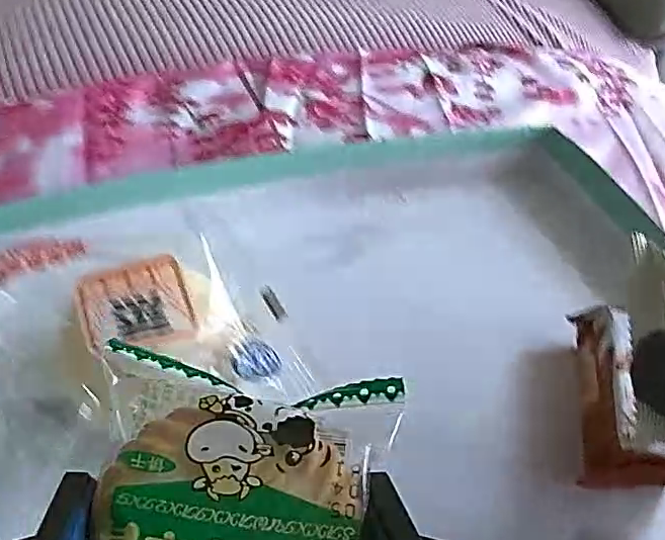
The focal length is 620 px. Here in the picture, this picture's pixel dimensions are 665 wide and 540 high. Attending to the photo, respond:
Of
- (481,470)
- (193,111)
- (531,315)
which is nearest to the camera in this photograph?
(481,470)

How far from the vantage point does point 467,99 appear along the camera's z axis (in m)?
0.38

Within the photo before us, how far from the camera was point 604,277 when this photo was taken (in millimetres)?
274

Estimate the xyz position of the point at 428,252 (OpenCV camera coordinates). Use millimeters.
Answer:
(41, -8, 266)

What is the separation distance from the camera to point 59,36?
377 millimetres

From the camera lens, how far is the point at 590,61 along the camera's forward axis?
18.63 inches

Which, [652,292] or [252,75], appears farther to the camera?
[252,75]

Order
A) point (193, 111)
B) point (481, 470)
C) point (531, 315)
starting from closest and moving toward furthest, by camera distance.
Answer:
point (481, 470) → point (531, 315) → point (193, 111)

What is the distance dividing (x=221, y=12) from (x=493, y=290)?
288 mm

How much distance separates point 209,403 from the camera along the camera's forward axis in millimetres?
111

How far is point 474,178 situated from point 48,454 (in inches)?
9.23

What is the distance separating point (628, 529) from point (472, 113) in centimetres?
25.8

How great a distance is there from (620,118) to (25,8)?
44.3 cm

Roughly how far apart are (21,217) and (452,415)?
0.17 m

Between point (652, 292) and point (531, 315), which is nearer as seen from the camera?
point (652, 292)

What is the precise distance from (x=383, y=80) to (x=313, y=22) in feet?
0.30

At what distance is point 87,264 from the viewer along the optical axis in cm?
16.5

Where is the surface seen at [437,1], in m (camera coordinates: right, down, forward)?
(0.096, -0.229, 0.494)

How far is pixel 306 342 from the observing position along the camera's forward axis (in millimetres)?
222

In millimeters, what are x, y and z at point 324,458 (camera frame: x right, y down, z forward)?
(-1, 34, 110)

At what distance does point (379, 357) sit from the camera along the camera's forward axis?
0.728 feet

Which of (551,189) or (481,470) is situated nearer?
(481,470)

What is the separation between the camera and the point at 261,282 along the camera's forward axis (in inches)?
9.38
